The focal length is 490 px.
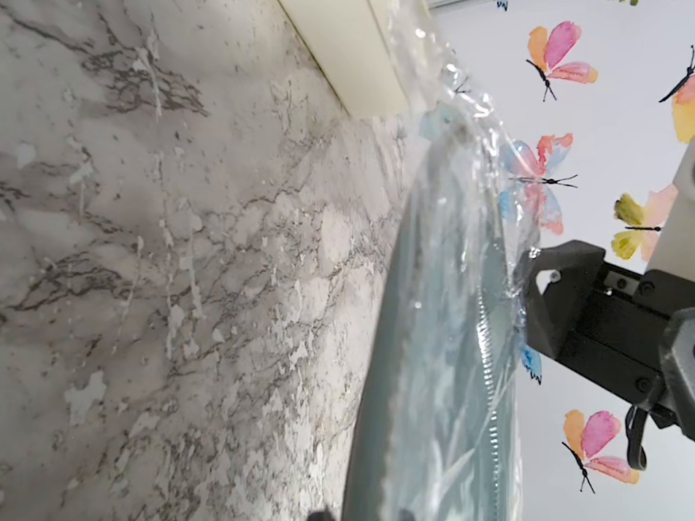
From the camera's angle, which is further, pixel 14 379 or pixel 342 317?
pixel 342 317

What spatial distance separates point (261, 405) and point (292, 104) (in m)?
0.180

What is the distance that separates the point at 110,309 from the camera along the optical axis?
165mm

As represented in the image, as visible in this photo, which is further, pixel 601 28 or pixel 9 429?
pixel 601 28

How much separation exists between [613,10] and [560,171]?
24.1 centimetres

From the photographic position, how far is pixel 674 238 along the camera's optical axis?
0.251 m

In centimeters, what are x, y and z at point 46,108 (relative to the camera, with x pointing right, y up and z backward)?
(-8.9, 4.2, -14.5)

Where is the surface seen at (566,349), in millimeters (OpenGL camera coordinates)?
(122, -46, -273)

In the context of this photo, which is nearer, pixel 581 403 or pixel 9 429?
pixel 9 429

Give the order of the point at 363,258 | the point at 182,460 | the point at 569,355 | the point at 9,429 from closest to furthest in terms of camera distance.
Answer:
the point at 9,429, the point at 182,460, the point at 569,355, the point at 363,258

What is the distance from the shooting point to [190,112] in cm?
21.4

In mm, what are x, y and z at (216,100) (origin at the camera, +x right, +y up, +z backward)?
(-63, 72, -235)

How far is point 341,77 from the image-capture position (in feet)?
1.260

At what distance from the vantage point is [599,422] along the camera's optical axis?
0.725 meters

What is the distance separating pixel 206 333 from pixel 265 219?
0.081m

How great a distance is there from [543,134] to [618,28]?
0.181m

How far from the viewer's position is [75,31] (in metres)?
0.156

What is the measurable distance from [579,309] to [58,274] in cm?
24.9

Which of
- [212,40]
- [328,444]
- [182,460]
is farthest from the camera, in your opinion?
[328,444]

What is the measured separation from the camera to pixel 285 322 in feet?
0.973

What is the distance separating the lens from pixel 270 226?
0.933ft

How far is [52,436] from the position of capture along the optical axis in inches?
5.56

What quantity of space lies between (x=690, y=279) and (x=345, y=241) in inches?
9.81
